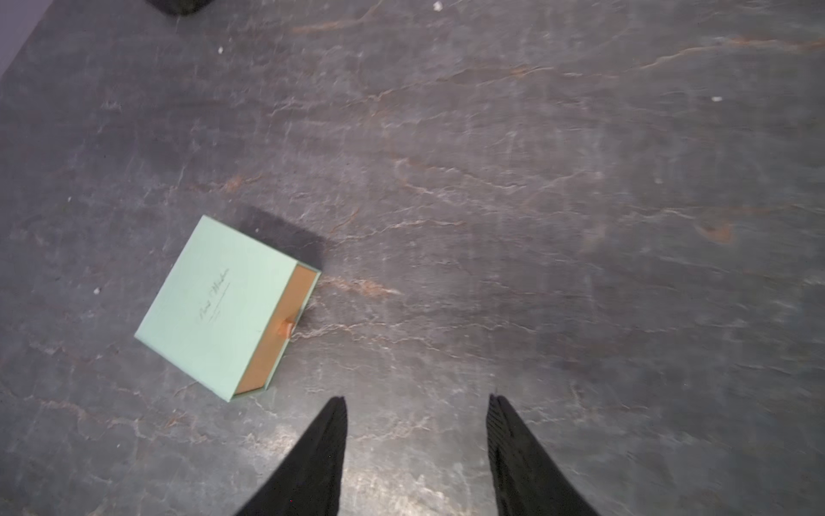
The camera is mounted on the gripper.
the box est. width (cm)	9.6
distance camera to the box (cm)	19.3
